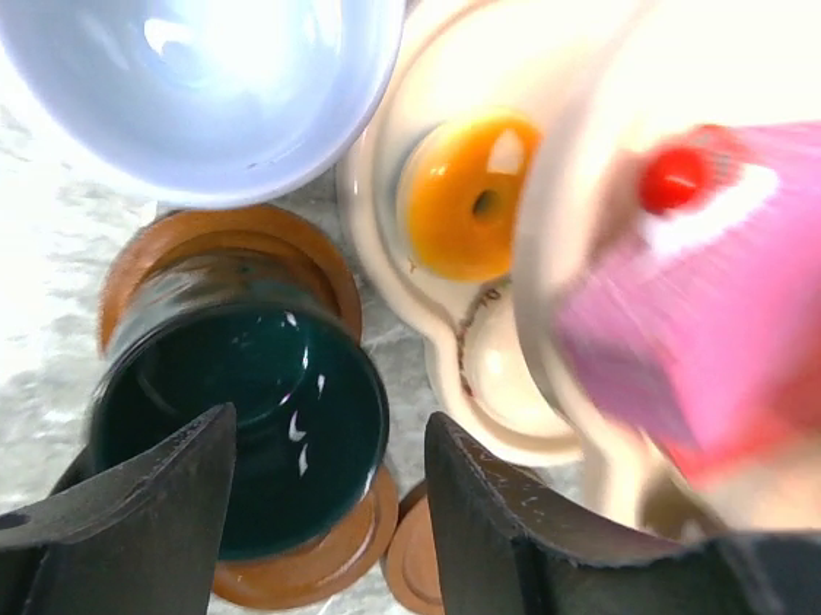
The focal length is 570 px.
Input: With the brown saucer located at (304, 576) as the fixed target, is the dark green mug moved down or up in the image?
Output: down
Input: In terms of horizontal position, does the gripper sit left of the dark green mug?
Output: no
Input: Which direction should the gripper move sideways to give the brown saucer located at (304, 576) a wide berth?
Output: right
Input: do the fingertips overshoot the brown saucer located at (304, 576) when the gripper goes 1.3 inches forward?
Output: yes
